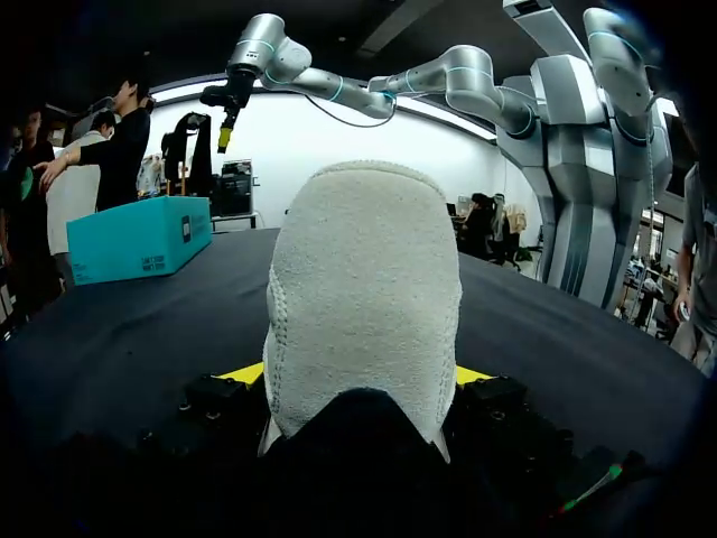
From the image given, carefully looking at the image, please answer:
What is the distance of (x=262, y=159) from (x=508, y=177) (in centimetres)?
453.5

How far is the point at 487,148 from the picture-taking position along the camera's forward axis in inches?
148.65

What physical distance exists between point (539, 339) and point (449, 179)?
4.152m

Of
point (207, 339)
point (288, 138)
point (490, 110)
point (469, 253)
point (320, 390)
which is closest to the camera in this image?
point (320, 390)

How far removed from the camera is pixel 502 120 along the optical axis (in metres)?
0.439

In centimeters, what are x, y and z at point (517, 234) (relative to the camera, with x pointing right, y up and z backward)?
(262.8, 65.2, -320.2)

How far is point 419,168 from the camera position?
344.5 cm

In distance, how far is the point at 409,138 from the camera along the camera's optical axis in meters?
3.249

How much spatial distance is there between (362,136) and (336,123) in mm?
420

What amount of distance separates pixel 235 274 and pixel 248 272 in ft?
0.069

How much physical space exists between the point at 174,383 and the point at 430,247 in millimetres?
177

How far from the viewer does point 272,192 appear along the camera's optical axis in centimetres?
281.3

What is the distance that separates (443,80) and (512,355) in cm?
65.2

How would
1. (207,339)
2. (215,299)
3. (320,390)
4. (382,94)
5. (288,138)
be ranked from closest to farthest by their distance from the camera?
(320,390) < (207,339) < (215,299) < (382,94) < (288,138)

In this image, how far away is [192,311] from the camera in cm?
21.7

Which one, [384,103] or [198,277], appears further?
[384,103]

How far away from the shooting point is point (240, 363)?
151 mm

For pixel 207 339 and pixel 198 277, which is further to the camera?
pixel 198 277

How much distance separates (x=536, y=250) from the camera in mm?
3818

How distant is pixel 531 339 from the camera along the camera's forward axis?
18.6 centimetres

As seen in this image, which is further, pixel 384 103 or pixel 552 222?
pixel 384 103

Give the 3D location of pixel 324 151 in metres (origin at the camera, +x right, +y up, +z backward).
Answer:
(-0.440, 1.670, -2.900)

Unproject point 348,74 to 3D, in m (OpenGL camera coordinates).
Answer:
(-0.104, 2.725, -2.371)
